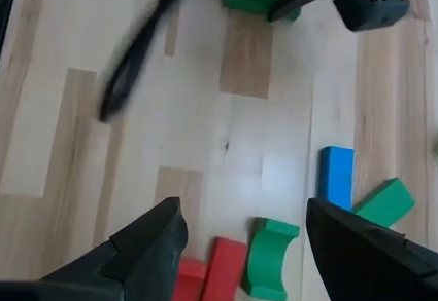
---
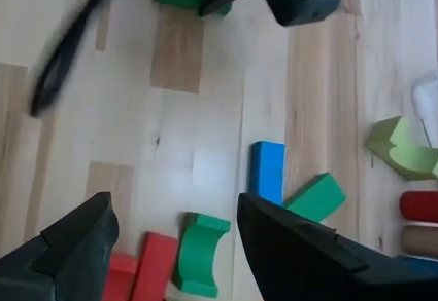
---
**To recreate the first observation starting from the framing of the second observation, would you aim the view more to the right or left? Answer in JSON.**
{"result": "left"}

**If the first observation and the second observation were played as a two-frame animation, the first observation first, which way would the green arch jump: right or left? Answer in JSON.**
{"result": "left"}

